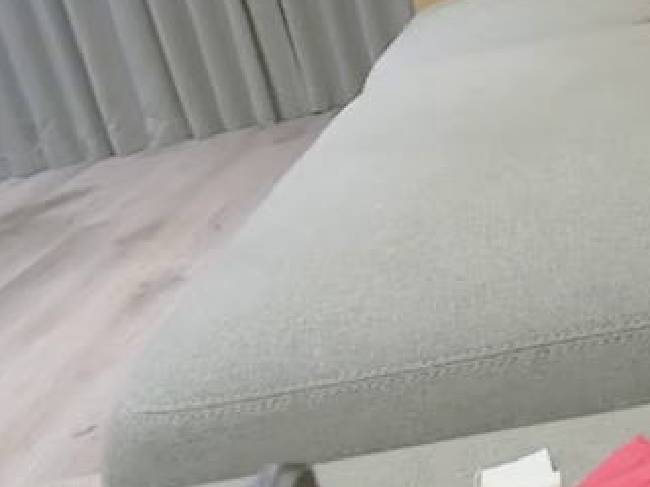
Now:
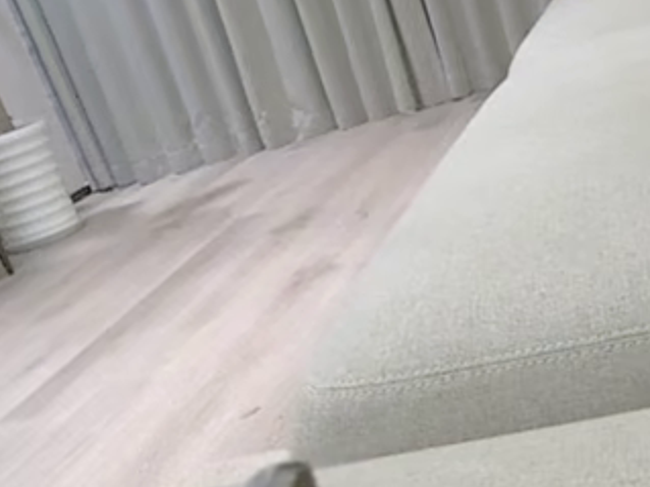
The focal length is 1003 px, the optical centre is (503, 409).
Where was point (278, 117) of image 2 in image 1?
[129, 123]
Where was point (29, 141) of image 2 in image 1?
out of view
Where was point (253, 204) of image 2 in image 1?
[99, 213]
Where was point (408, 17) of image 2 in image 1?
[267, 27]
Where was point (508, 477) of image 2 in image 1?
out of view
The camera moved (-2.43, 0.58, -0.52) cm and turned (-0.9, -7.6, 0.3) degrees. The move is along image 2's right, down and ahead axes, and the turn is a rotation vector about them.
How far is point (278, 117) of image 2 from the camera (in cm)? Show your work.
Match in image 1: (129, 123)
Lens distortion: small
Corrected for the turn = (129, 123) rotated by (0.9, 7.6, -0.3) degrees = (271, 119)
Disparity in x = 271 − 278 = -7 px, too small to triangulate
Estimated depth ≈ 370.7 cm
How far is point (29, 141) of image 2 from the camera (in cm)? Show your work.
Match in image 1: out of view, so can't triangulate
Estimated depth ≈ 311.4 cm
